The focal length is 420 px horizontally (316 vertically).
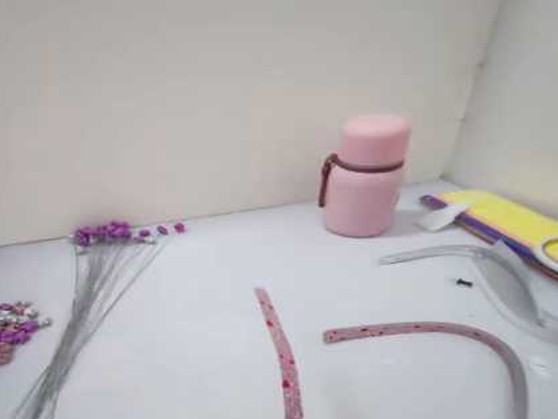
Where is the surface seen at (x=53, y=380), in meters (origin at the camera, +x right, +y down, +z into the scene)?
(-0.178, 0.178, 0.280)

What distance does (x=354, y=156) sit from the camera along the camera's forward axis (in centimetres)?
46.7

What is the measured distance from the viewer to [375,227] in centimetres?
51.2

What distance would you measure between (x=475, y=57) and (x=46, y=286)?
24.64 inches

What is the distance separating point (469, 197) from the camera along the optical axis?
1.859ft

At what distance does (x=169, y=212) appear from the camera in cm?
59.0

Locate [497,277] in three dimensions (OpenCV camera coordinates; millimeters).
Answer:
(204, 91, 436)

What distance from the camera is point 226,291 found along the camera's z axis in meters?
0.406

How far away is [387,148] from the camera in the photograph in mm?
466

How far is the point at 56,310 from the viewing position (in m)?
0.360

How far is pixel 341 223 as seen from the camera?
20.23 inches

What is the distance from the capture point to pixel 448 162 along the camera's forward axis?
0.690 meters

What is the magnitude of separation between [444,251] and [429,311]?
0.383ft

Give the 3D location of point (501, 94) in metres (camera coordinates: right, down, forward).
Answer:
(0.259, -0.176, 0.608)

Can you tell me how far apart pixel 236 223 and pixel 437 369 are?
1.046ft
